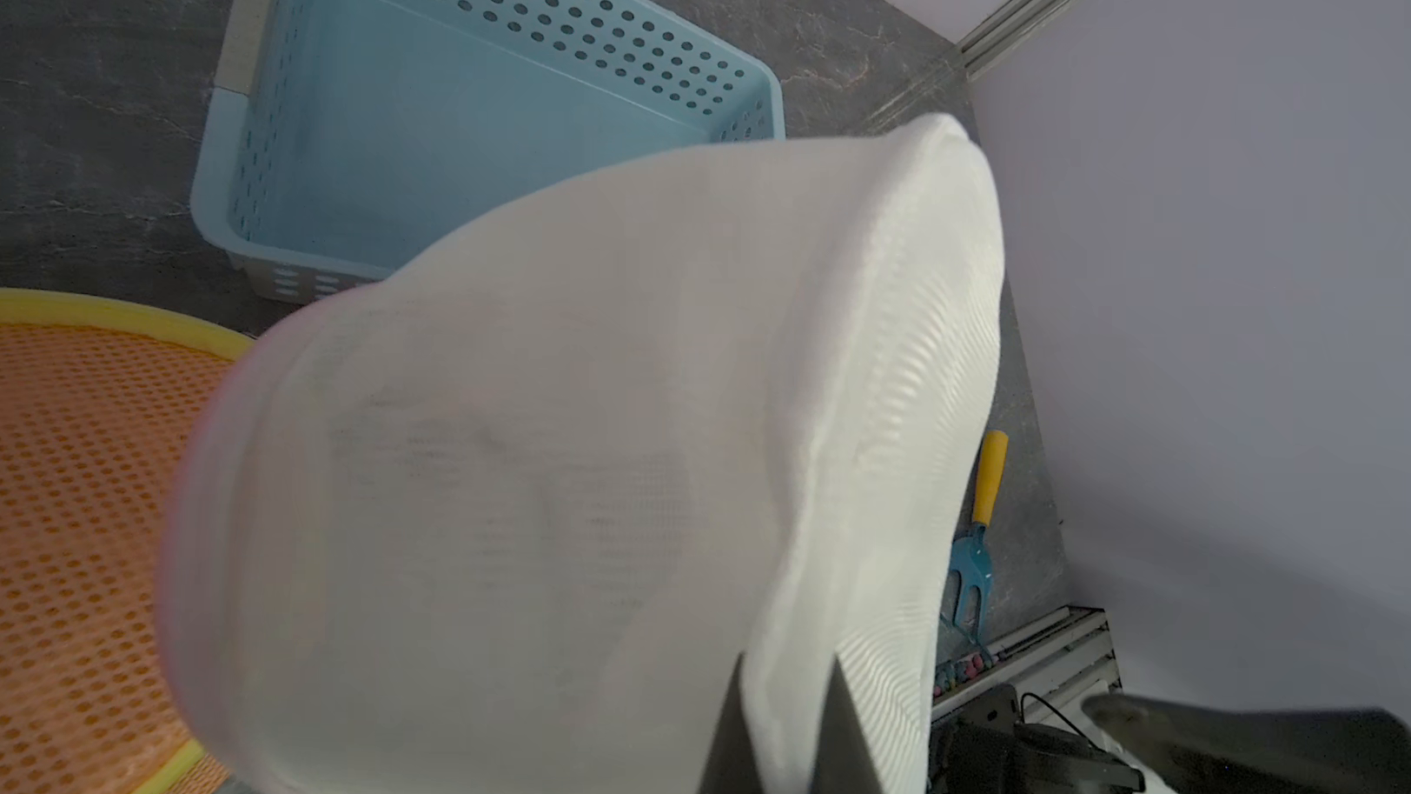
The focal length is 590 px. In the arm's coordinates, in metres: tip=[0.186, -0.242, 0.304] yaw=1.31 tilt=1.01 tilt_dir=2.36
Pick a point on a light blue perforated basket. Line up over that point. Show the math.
Light blue perforated basket: pixel (443, 70)
Going straight down, the gripper lands at: (432, 611)
Gap right in the picture ≈ -0.047 m
Gap up in the picture ≈ 0.301 m
Picture right, in the arm's axes = (cos(yaw), sin(yaw)) = (cos(1.31), sin(1.31)) = (0.258, 0.966)
Picture up, in the arm's axes = (-sin(yaw), cos(yaw)) = (-0.966, 0.258)
Move = gap right × picture right + gap up × picture up = -0.047 × (0.258, 0.966) + 0.301 × (-0.966, 0.258) = (-0.303, 0.032) m
Goal = tip + move = (0.186, -0.242) + (-0.303, 0.032) = (-0.117, -0.210) m
Length of the move = √((-0.303)² + 0.032²) = 0.305 m
Lined up already (within 0.02 m)? 0.305 ≥ 0.02, so no
